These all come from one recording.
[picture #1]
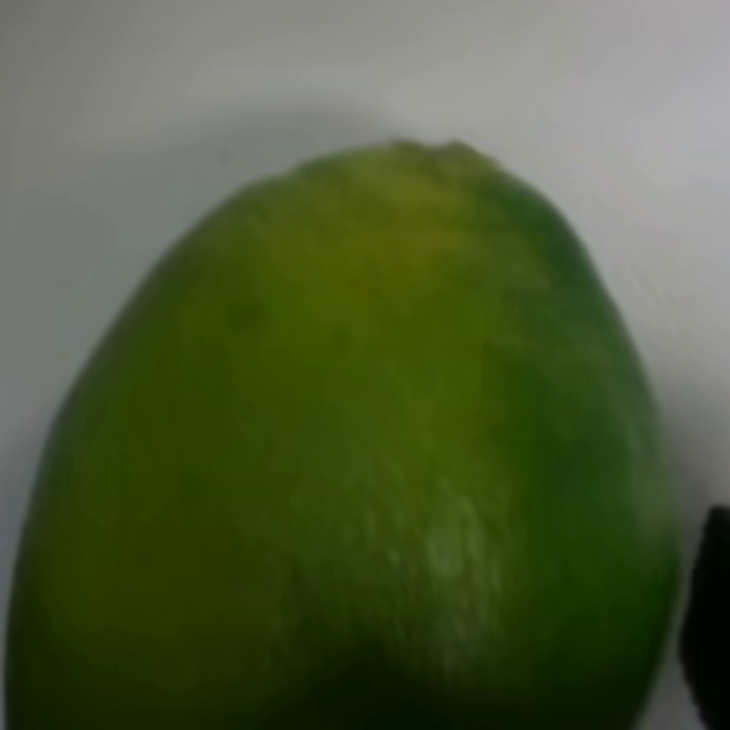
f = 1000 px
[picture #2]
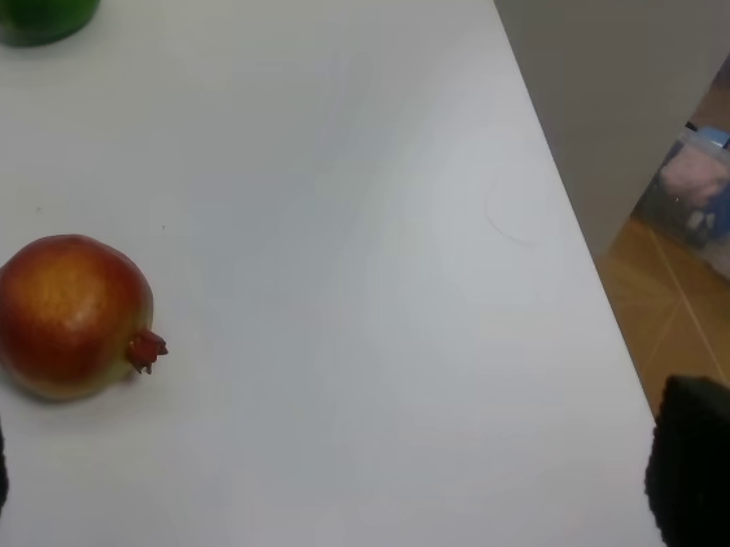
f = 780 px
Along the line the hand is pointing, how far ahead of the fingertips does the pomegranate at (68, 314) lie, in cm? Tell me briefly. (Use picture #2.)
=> 20.1 centimeters ahead.
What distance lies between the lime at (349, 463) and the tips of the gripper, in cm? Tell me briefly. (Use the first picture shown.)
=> 3.9 centimeters from the fingertips.
